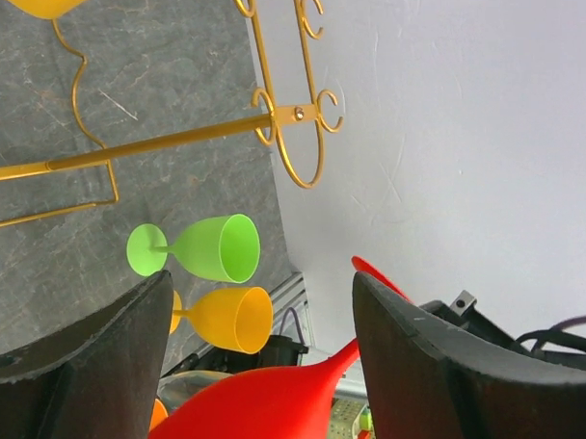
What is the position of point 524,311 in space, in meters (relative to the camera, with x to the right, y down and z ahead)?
(0.424, 0.169, 0.783)

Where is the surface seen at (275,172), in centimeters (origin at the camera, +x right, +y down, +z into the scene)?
(-4.1, -10.2, 91.4)

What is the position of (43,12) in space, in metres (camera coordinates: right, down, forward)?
(-0.173, -0.144, 0.279)

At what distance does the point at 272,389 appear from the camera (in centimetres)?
20.8

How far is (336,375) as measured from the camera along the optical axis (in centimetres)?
22.1

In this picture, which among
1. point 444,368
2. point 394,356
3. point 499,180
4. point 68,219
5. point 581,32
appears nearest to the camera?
point 444,368

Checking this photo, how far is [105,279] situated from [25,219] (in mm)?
126

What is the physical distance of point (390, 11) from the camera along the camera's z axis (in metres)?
0.764

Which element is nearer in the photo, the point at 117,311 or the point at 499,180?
the point at 117,311

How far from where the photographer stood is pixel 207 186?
27.96 inches

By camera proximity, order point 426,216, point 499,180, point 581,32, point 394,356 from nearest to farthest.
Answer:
point 394,356
point 581,32
point 499,180
point 426,216

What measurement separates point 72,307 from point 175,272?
175 mm

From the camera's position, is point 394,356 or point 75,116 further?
point 75,116

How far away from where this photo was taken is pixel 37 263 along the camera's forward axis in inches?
17.55

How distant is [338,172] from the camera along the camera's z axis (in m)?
0.880

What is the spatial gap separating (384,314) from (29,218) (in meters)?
0.459

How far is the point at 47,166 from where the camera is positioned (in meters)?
0.415

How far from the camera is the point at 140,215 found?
1.897ft

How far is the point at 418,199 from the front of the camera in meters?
0.820

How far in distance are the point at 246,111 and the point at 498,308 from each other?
0.616 m

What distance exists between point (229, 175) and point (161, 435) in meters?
0.599

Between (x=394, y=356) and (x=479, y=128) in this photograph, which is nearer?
(x=394, y=356)

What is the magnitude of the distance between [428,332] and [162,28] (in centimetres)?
67.4
